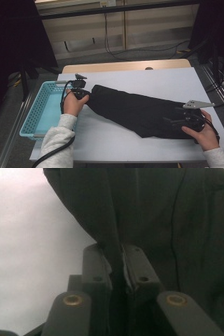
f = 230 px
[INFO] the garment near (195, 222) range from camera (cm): 20.8
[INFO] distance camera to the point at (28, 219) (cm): 16.3
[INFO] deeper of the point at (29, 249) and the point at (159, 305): point at (29, 249)
